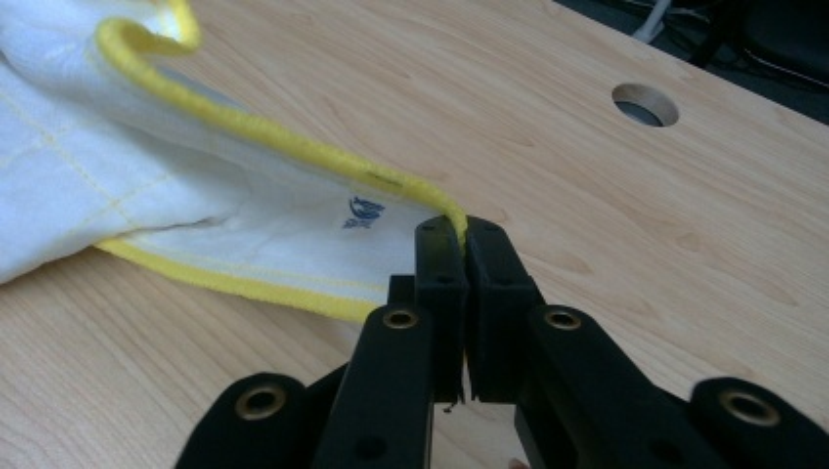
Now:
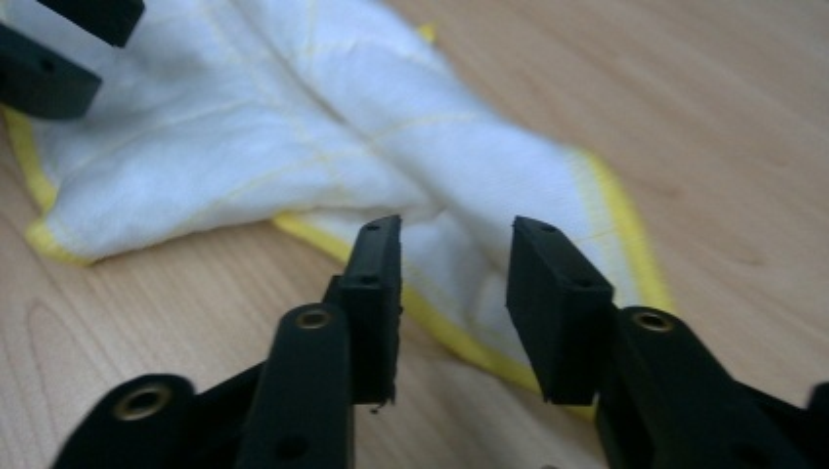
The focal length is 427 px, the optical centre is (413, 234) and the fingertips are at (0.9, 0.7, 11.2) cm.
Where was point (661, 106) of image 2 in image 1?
[440, 112]
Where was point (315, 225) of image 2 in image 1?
[142, 249]
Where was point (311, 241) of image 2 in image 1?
[145, 263]
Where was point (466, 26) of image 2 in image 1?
[281, 67]
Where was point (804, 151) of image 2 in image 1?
[549, 133]
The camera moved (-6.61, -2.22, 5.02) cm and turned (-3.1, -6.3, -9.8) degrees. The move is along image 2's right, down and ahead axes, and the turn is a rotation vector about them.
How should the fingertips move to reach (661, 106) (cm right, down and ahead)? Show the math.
Match in image 1: (440, 112)
Lens distortion: small
Corrected for the turn = (440, 112) rotated by (3.1, 6.3, 9.8) degrees = (512, 95)
Shift in x = 512 - 661 = -149 px
Pixels from centre = 512 - 413 = 99 px
Depth = (focal length * move right - pixels from centre * move ahead) / shift = (427 * (-6.61) - 99 * 5.02) / (-149) = (-2822.47 - 496.98) / (-149) = -3319.45 / (-149) = 22.3 cm
Right of the camera = (x - centre x) * depth / focal length = (661 - 413) * 22.3 / 427 = 13.0 cm
Down from the camera = (y - centre y) * depth / focal length = (106 - 234) * 22.3 / 427 = -6.7 cm
Offset = (right, down, depth) - fingertips = (13.0, -6.7, 22.3) - (0.9, 0.7, 11.2) = (12.1, -7.4, 11.1) cm
Is that point where the fingertips would close? no
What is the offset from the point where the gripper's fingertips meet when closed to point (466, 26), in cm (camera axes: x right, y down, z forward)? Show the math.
Match in image 1: (281, 67)
Lens distortion: small
Corrected for the turn = (281, 67) rotated by (3.1, 6.3, 9.8) degrees = (360, 28)
Shift in x = 360 - 466 = -106 px
Pixels from centre = 360 - 413 = -53 px
Depth = (focal length * move right - pixels from centre * move ahead) / shift = (427 * (-6.61) - (-53) * 5.02) / (-106) = (-2822.47 - (-266.06)) / (-106) = -2556.41 / (-106) = 24.1 cm
Right of the camera = (x - centre x) * depth / focal length = (466 - 413) * 24.1 / 427 = 3.0 cm
Down from the camera = (y - centre y) * depth / focal length = (26 - 234) * 24.1 / 427 = -11.7 cm
Offset = (right, down, depth) - fingertips = (3.0, -11.7, 24.1) - (0.9, 0.7, 11.2) = (2.1, -12.4, 12.9) cm
Is that point where the fingertips would close? no
